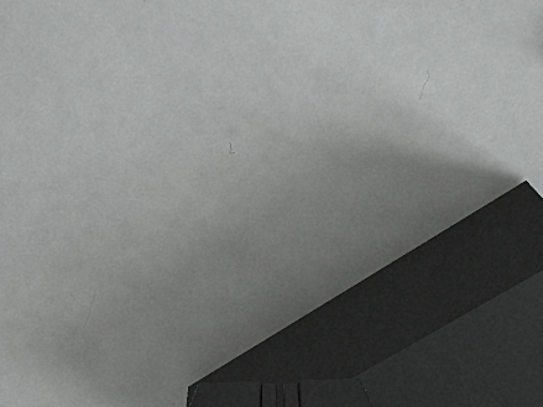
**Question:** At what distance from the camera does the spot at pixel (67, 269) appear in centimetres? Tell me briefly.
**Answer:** Depth: 17.6 cm.

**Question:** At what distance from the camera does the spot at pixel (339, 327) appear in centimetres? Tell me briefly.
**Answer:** Depth: 17.2 cm.

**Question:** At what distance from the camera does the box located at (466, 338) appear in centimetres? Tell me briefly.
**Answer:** Depth: 15.0 cm.

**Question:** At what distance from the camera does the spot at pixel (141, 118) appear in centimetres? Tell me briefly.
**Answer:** Depth: 15.3 cm.

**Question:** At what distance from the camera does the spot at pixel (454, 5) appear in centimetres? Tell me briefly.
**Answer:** Depth: 14.2 cm.

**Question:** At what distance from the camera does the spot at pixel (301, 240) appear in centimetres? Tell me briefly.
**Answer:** Depth: 17.4 cm.

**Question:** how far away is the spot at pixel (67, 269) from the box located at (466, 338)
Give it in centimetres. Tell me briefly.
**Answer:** The distance is about 11.5 cm.

